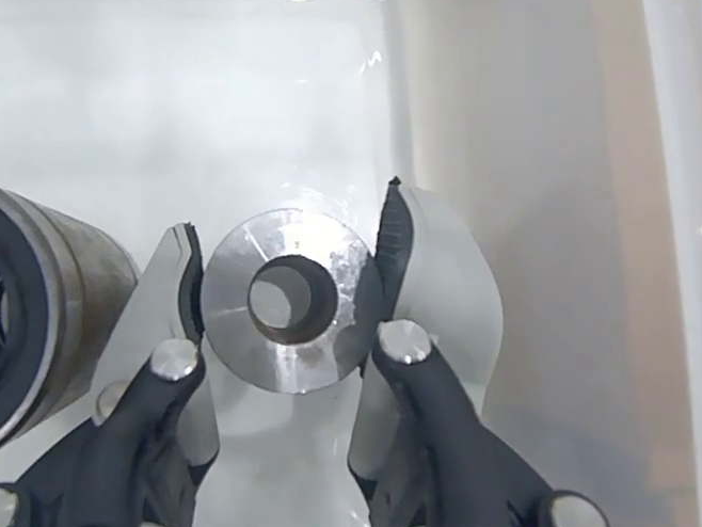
Any idea how wide the silver disc near <289, 287> is?
A. 2 cm B. 1 cm C. 4 cm D. 8 cm
Answer: C
Tell me how far into the scene the silver disc near <289, 287> sits, measured from the camera.
A. 23 cm B. 11 cm
Answer: B
